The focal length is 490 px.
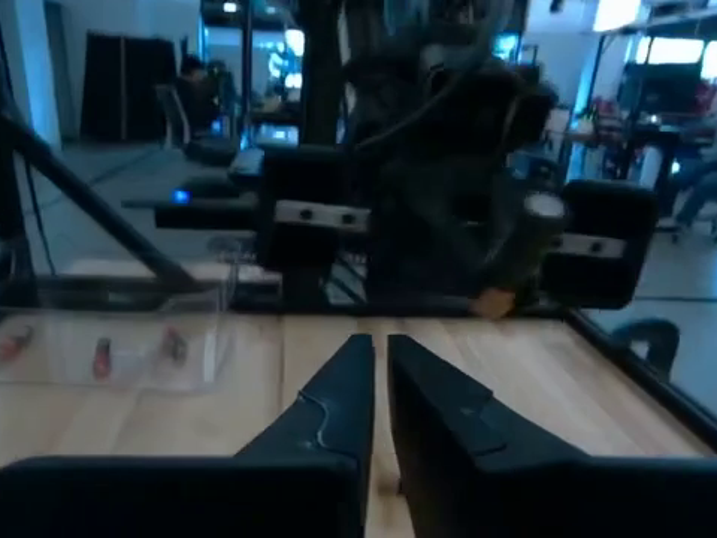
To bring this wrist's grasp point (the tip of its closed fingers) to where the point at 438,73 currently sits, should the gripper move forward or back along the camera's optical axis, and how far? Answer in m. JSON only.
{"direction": "forward", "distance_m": 0.122}

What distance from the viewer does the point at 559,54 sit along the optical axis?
499.2cm

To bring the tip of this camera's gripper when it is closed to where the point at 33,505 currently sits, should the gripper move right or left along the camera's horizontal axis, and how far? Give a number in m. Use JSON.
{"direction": "left", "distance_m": 0.028}

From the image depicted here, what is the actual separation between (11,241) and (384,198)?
52.1 cm

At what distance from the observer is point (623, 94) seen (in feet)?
13.557

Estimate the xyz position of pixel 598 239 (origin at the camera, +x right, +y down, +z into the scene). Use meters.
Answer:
(0.113, -0.014, 0.236)

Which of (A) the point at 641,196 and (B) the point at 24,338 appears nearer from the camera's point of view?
(A) the point at 641,196

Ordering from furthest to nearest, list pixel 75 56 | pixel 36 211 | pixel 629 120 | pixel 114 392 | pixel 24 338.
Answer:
pixel 75 56
pixel 629 120
pixel 36 211
pixel 24 338
pixel 114 392

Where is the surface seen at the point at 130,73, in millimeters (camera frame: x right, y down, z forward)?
(-2230, -1905, 4607)

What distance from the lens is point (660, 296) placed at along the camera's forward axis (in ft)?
10.353

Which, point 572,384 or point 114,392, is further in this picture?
point 572,384

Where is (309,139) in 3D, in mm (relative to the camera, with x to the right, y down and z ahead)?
(-53, -140, 526)

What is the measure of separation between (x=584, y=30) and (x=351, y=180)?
18.632 ft

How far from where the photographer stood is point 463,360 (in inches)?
22.12

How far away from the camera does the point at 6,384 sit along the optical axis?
1.448 feet

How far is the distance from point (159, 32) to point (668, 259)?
16.700 feet

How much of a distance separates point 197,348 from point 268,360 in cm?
8.2

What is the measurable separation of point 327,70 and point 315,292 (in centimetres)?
27.9

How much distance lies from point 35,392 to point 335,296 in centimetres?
35.6

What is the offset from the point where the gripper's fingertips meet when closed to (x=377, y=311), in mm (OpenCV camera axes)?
(20, 37, 540)

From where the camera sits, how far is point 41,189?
2.004 ft

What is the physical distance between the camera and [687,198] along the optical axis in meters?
4.254

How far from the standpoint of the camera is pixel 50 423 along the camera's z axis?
1.305ft

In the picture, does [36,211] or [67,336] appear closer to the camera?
[67,336]

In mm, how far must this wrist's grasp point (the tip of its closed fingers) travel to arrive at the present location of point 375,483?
301

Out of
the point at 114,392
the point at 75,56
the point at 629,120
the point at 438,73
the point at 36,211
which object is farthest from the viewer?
the point at 75,56

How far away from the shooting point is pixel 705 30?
4513 millimetres
